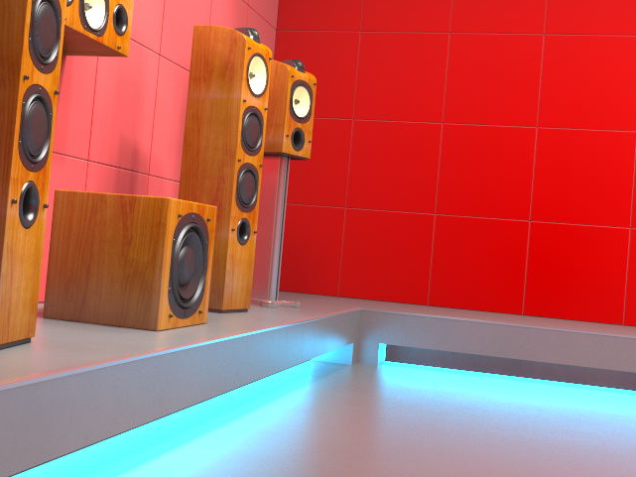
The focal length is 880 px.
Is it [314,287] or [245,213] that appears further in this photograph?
[314,287]

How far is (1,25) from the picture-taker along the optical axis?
1.73 meters

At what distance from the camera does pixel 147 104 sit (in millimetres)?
3535

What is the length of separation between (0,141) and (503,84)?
3.48 meters

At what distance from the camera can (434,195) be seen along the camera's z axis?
4808 mm

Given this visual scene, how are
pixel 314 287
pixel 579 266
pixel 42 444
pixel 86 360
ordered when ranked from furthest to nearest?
pixel 314 287, pixel 579 266, pixel 86 360, pixel 42 444

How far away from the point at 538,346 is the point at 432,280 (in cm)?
101

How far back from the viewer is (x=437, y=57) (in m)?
4.83

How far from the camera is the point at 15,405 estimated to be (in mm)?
1413

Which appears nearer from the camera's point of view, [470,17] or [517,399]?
[517,399]

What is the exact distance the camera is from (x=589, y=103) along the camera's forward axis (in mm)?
4622

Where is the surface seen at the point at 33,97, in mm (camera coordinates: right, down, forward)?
(-584, -289, 1783)

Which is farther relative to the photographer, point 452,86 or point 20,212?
point 452,86

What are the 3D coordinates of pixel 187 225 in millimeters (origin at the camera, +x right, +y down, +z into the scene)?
(-370, -37, 2476)

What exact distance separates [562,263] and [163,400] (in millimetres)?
3115

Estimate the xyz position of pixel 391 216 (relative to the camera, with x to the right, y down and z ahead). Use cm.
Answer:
(40, -12, 486)

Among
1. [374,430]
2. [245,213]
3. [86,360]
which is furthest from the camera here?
[245,213]

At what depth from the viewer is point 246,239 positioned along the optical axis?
323cm

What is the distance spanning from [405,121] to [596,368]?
5.54ft

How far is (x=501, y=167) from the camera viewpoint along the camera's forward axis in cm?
472

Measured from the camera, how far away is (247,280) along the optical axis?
3.26 m

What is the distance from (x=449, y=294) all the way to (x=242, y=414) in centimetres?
236

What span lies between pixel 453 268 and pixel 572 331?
3.36ft
